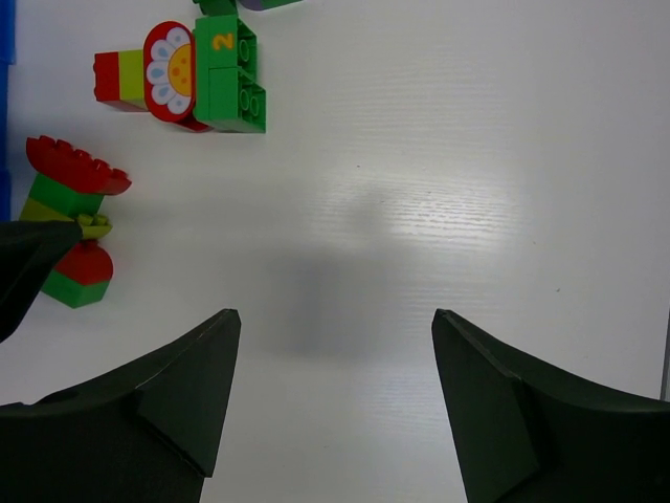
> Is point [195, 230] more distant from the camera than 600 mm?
no
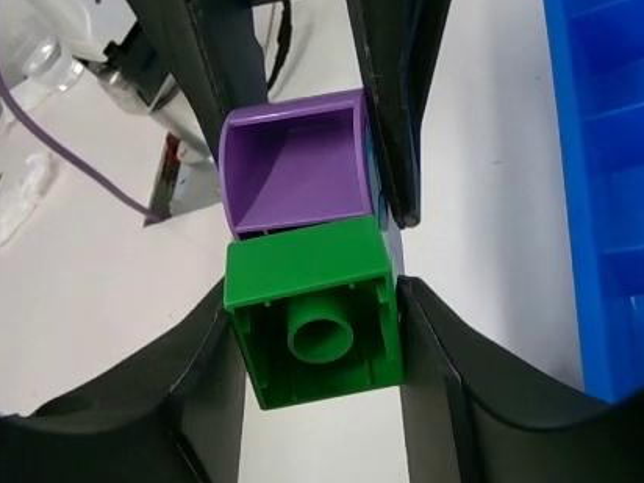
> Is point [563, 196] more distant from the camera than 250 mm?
yes
